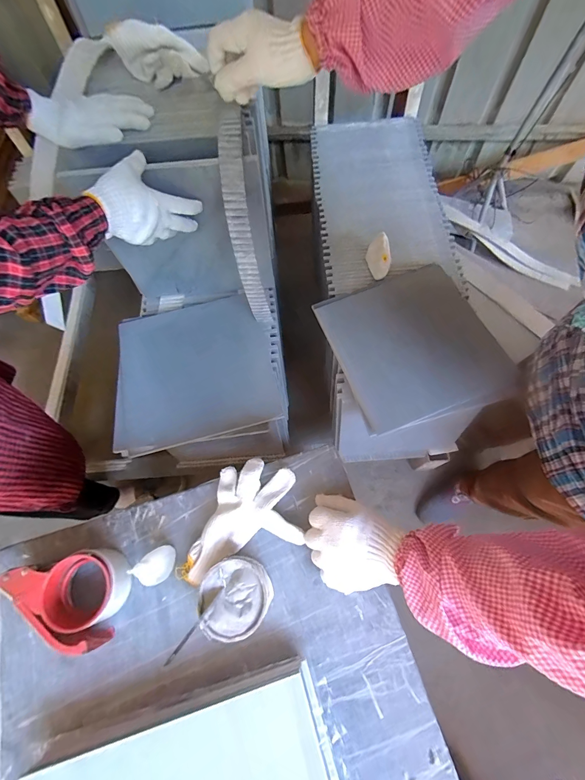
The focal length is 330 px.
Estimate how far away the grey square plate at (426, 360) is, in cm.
68.3
